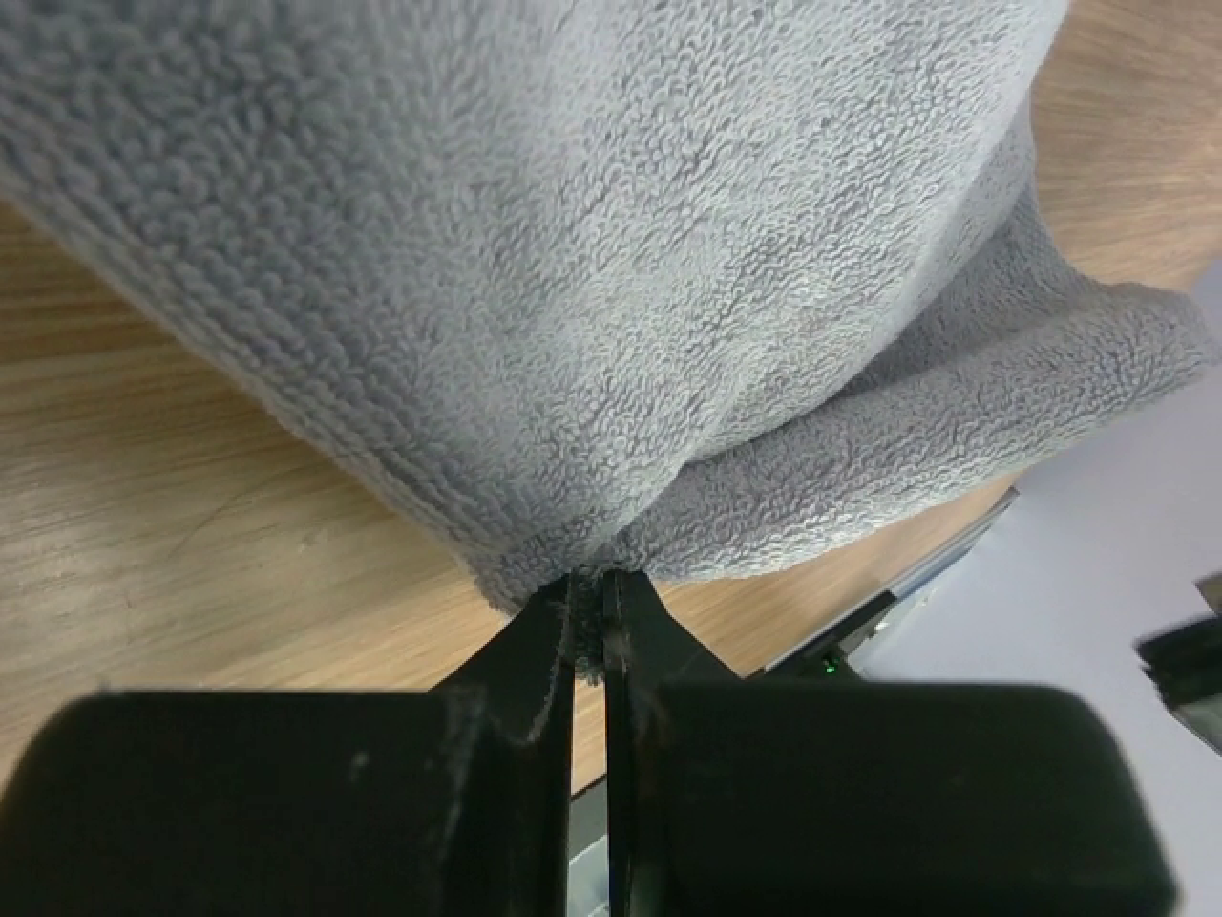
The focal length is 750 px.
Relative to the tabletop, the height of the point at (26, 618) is zero centimetres.
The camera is seven centimetres above the tabletop.
